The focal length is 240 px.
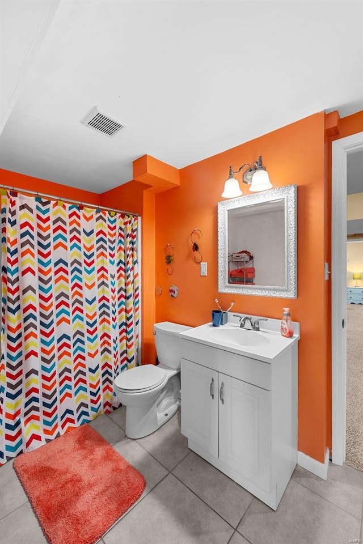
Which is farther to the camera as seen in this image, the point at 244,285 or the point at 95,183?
the point at 95,183

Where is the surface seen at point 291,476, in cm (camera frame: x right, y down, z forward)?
(71, 131, 151)

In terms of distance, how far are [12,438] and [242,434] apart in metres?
1.63

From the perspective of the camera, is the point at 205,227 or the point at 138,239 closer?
the point at 205,227

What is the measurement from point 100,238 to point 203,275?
1.03 m

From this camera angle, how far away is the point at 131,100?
1405 mm

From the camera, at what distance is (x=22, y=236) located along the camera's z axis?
5.82 feet

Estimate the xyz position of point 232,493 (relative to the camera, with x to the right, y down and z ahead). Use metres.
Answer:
(0.30, 1.30, 1.38)

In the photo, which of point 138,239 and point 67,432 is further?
point 138,239

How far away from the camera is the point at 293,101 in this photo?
142cm

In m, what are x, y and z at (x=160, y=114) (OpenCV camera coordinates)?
(-0.14, -1.03, 1.55)

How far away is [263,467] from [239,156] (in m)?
2.11

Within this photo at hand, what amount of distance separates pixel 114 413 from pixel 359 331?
445cm

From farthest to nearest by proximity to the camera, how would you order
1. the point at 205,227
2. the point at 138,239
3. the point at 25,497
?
the point at 138,239
the point at 205,227
the point at 25,497

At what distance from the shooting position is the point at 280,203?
66.2 inches

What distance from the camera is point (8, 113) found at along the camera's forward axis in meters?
0.78

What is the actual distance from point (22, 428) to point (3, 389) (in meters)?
0.33

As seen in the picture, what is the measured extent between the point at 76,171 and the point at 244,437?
8.76ft

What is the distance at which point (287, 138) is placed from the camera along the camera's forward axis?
165 centimetres

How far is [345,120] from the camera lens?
1.56m

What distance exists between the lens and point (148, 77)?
1.24 metres

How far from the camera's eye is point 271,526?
120 centimetres

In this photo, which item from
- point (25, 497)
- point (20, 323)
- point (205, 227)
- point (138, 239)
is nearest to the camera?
point (25, 497)
